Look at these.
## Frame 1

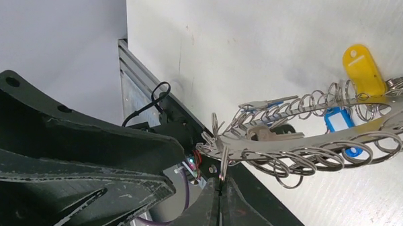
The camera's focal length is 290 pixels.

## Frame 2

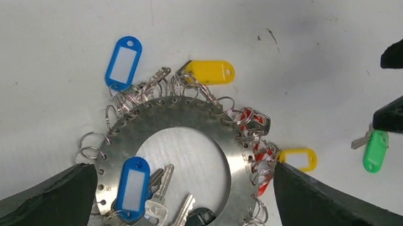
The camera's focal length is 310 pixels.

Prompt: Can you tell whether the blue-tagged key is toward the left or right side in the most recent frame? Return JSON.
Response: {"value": "left"}

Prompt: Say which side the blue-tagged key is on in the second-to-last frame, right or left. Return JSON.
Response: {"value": "right"}

